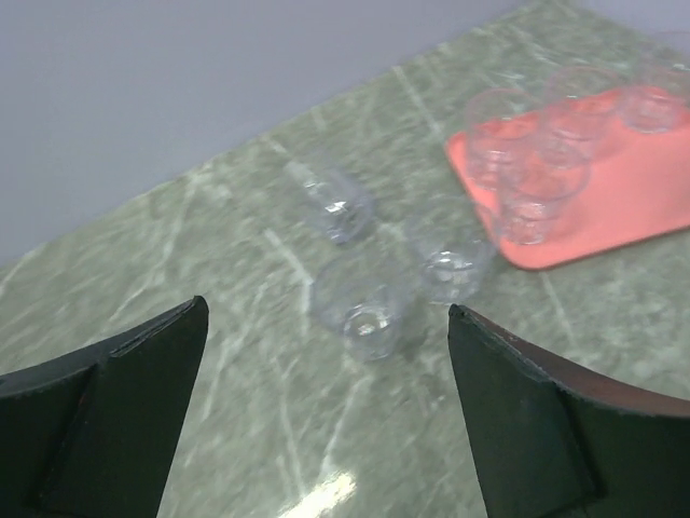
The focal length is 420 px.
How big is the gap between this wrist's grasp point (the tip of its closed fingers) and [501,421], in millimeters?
69

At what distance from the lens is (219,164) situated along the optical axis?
0.600m

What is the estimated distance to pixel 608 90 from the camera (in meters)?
0.583

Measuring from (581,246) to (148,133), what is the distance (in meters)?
0.538

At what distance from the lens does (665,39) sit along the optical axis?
0.636 meters

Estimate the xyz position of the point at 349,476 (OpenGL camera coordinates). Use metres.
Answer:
(0.005, -0.189, -0.369)

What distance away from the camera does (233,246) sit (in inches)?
20.47

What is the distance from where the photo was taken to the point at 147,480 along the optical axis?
0.350 ft

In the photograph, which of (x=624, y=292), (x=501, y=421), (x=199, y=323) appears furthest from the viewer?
(x=624, y=292)

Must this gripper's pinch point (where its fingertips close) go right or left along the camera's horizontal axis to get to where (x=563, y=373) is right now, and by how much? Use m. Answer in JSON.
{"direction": "right", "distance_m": 0.051}

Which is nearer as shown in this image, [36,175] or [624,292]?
[624,292]

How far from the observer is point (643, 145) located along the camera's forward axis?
520 mm

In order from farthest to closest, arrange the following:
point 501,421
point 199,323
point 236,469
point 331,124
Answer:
point 331,124 → point 236,469 → point 199,323 → point 501,421

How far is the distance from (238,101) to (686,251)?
56.3 cm

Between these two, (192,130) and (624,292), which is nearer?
(624,292)

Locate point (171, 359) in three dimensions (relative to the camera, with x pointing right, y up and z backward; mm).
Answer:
(-49, -28, -121)

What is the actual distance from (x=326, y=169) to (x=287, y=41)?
8.15 inches

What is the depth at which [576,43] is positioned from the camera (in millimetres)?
647

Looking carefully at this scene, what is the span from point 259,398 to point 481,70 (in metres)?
0.563

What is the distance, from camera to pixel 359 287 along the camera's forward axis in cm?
46.8

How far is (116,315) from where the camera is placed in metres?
0.487

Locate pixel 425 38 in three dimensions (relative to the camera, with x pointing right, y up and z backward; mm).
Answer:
(131, 358, -671)

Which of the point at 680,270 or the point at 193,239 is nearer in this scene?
the point at 680,270

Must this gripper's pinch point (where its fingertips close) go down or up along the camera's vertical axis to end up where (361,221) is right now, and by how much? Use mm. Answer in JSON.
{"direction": "up", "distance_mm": 64}

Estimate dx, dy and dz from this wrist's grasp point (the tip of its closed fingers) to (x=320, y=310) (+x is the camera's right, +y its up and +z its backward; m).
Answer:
(-0.019, -0.035, -0.310)

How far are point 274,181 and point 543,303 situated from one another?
1.187ft

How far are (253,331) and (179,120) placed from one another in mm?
301
